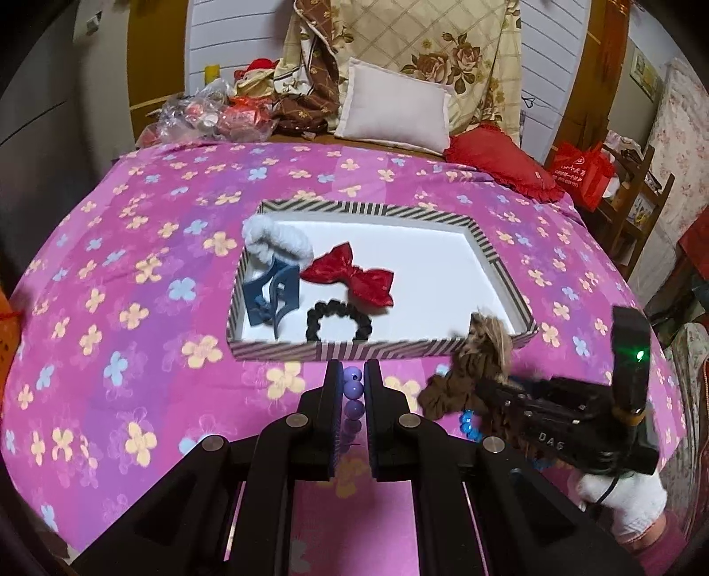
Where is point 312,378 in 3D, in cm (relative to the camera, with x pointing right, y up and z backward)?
(-3.9, -7.3, -23.8)

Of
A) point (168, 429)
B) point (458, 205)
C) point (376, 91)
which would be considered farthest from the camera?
point (376, 91)

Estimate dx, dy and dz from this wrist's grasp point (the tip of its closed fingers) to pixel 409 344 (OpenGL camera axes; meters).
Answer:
(0.048, -0.006, -0.104)

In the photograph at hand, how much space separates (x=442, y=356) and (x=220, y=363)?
0.726ft

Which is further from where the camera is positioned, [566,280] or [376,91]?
[376,91]

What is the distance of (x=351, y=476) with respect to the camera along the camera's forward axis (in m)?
0.185

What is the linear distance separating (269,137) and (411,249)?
644 millimetres

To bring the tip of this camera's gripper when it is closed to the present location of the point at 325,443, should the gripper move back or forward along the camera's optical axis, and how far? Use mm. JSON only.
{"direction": "back", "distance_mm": 59}

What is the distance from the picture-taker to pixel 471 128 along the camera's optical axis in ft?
2.842

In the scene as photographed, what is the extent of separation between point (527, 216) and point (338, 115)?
678 millimetres

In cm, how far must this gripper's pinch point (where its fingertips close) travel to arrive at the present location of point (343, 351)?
10.4

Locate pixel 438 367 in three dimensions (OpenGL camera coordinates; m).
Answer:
(0.086, -0.070, -0.263)

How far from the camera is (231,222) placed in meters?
0.371

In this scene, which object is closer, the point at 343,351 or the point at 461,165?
the point at 343,351

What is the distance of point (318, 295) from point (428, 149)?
77.4 centimetres

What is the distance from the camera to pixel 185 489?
0.046 metres

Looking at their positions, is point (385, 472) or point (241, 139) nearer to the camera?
point (385, 472)

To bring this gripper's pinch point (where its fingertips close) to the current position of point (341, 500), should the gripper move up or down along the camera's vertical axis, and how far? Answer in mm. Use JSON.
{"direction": "down", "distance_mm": 123}

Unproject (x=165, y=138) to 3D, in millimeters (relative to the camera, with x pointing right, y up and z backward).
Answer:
(-554, 467, -548)

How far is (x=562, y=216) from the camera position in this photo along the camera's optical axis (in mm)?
628

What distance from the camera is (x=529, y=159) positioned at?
0.683 metres

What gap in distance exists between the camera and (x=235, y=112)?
2.160 ft

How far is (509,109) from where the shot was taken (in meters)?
0.760

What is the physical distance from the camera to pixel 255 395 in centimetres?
21.8

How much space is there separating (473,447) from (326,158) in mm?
626

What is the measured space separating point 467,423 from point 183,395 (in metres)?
0.263

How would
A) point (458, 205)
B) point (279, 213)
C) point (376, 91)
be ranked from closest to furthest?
point (279, 213), point (458, 205), point (376, 91)
